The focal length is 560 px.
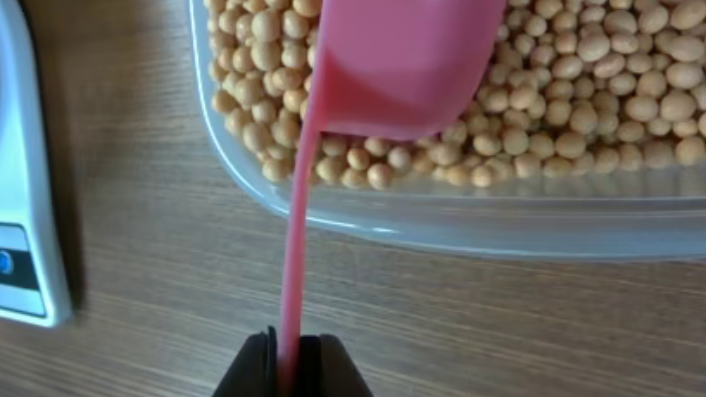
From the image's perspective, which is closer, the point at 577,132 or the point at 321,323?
the point at 577,132

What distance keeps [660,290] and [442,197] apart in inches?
3.49

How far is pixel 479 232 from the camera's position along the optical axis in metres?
0.128

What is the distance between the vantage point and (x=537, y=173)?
0.460ft

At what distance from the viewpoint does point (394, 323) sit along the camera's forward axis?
0.729 ft

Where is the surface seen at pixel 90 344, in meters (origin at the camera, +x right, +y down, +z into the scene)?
(-0.147, 0.082, 0.305)

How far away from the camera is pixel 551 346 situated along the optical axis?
7.82 inches

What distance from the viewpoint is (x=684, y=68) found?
0.443ft

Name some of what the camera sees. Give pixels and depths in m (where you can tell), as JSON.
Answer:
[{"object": "beans", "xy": [646, 71], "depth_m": 0.138}, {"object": "pink scoop", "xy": [413, 2], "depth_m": 0.106}, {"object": "clear plastic tub", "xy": [527, 220]}]

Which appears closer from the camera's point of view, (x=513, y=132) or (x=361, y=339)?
(x=513, y=132)

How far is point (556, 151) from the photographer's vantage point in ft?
0.460

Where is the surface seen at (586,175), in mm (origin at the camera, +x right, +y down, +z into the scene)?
(55, -6, 138)

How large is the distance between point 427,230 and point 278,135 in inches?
1.78

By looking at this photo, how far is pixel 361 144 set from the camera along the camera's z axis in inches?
5.70

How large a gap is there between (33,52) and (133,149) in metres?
0.087

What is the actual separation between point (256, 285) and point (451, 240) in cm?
13.7

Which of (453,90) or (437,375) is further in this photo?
(437,375)

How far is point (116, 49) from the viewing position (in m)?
0.257
